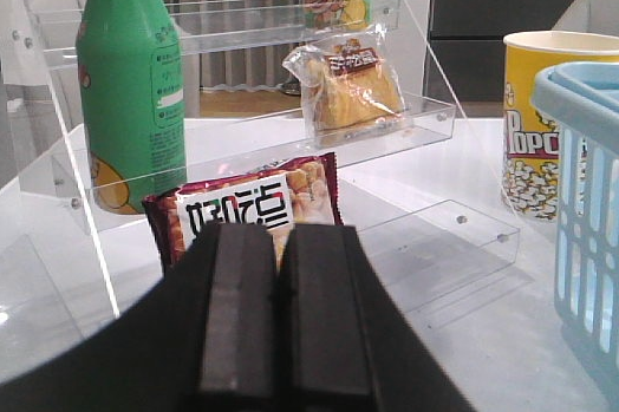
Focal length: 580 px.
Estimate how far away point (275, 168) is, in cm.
40.1
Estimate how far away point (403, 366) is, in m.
0.074
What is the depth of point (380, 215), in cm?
61.4
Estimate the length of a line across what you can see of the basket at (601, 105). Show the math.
Physical size ≈ 19.7 cm
Edges: (594, 63), (594, 353)
Apparent size = 353 - 63 = 290 px
